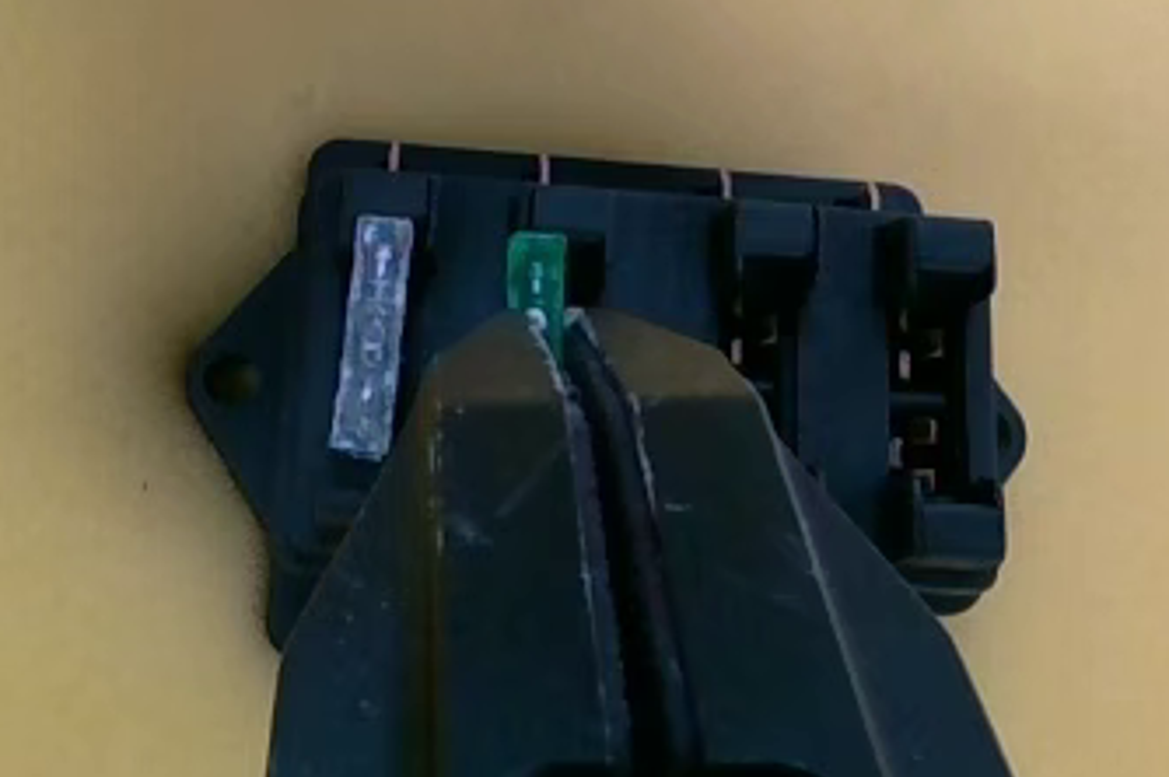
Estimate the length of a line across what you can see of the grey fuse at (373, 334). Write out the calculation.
Physical size ≈ 2.2 cm
Opposite edges: (357, 460), (388, 217)
Size in the image = √((388 − 357)² + (460 − 217)²) = 245 px
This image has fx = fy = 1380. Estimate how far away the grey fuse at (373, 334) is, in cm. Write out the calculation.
Depth = focal length × physical size ÷ size in the image = 1380 × 2.2 ÷ 245 = 12.4 cm
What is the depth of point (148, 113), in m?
0.129
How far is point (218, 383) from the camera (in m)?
0.125
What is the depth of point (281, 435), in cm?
12.2
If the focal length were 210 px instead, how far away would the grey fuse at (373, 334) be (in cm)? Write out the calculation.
Depth = focal length × physical size ÷ size in the image = 210 × 2.2 ÷ 245 = 1.9 cm
